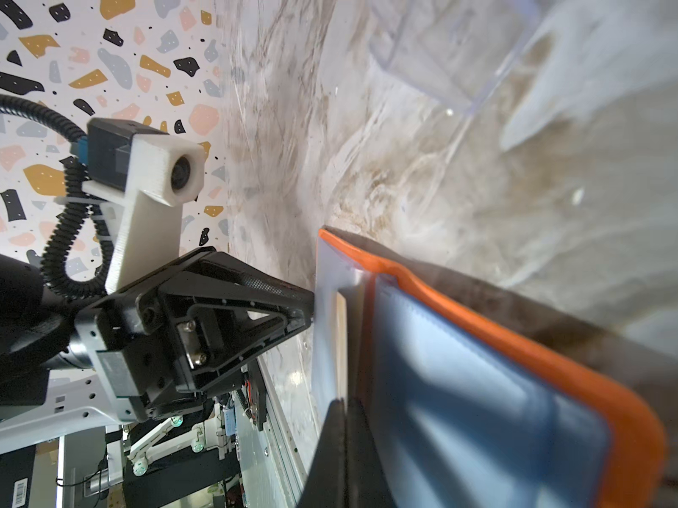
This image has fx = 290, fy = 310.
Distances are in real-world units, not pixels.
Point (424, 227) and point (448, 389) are 0.046m apart.
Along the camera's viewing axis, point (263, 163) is 0.283m out.
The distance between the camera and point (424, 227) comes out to 0.093m.
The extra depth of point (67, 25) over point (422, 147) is 0.407m.
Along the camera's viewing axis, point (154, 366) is 0.157m out.
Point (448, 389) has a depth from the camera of 0.080m.
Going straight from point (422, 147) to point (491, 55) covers 0.028m.
